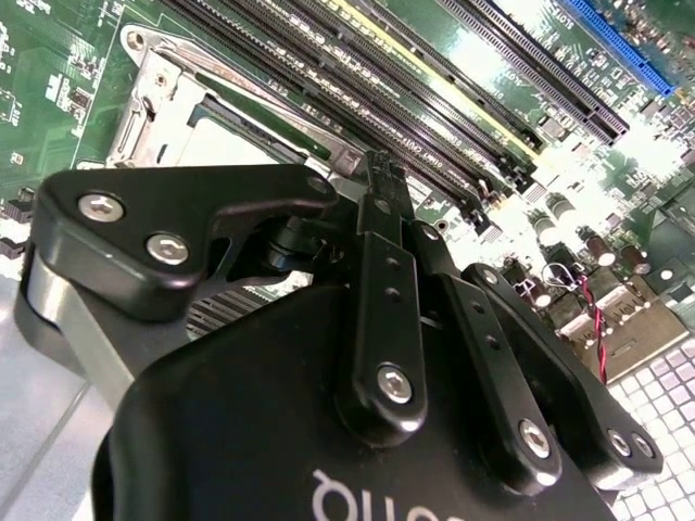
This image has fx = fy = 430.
The spot at x=637, y=16 is farther from the camera than the spot at x=380, y=372 by 3.3 centimetres.
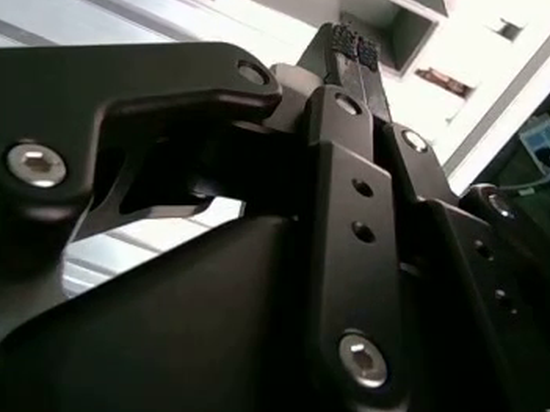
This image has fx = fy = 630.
The spot at x=279, y=126 is farther from the camera than the spot at x=104, y=165 by 2.1 centimetres.
